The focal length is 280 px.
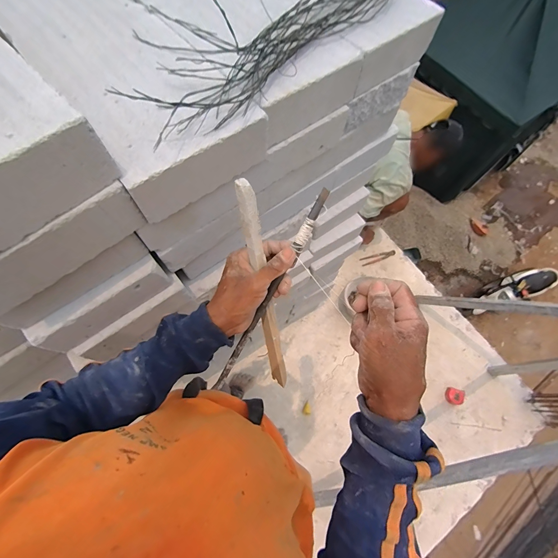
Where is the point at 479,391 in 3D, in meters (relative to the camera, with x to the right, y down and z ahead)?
(1.047, 0.587, 1.486)

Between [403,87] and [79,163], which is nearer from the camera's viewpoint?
[79,163]

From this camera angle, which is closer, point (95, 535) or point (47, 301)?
point (95, 535)

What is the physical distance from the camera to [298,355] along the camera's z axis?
1.483m

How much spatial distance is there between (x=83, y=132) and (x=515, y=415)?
2.004 meters

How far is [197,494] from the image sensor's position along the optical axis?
22.1 centimetres

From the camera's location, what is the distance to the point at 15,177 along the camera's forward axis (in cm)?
24.1

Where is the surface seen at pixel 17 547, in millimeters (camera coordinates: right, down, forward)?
(-132, 135, 143)

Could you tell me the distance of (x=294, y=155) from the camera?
490mm

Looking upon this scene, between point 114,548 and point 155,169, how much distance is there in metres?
0.325

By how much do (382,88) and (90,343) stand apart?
684 millimetres

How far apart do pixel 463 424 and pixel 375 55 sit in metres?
1.664

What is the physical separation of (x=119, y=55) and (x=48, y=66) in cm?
9.2

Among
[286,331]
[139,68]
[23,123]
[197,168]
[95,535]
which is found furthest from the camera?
[286,331]

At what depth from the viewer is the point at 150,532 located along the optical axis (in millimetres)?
173

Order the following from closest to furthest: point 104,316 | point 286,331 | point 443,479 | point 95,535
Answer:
1. point 95,535
2. point 104,316
3. point 443,479
4. point 286,331

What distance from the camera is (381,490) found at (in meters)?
0.266

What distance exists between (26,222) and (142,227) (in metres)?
0.122

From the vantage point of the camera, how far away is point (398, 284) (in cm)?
29.8

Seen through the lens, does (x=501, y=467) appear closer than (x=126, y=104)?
No

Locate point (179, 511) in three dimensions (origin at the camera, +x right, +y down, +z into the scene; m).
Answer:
(-0.069, 0.161, 0.197)

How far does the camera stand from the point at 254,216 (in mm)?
309

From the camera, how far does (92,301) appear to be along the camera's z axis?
417 millimetres
